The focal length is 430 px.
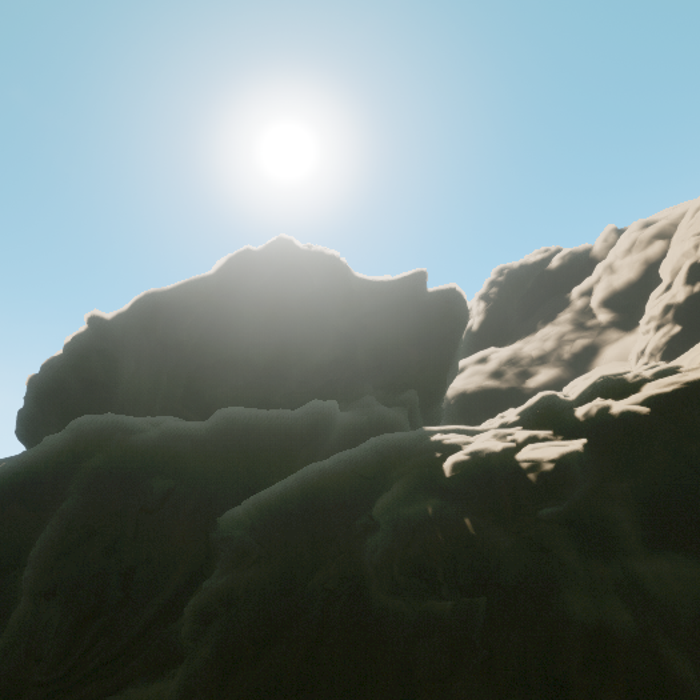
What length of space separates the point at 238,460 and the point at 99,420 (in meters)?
6.73

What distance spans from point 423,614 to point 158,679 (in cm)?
1130

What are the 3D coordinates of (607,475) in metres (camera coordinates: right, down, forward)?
(8.63, 4.19, 14.30)

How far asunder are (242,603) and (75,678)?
6.72 meters

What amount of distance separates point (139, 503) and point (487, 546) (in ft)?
44.9

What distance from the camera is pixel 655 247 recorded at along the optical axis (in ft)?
228

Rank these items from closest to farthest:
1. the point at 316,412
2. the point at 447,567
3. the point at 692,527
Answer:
the point at 447,567 < the point at 692,527 < the point at 316,412

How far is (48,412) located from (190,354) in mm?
18323

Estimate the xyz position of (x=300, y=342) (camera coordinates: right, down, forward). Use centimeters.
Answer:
(-464, -78, 4004)

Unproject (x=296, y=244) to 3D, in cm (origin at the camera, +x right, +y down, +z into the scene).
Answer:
(-557, -1098, 4425)

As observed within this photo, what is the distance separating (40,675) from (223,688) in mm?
6717

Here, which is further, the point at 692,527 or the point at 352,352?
the point at 352,352

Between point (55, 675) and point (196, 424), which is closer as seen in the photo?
point (55, 675)

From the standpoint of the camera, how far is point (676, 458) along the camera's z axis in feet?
46.9

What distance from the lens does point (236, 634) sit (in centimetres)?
1397

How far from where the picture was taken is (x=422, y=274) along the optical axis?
158 feet

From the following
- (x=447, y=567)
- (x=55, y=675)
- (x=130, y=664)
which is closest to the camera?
(x=447, y=567)

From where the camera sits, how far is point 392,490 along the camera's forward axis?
14.5 m

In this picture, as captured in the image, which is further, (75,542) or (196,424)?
(196,424)

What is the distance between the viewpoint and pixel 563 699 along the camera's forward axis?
31.5 feet

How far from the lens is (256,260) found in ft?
139

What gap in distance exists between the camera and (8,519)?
17648 millimetres

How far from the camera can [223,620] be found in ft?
47.3
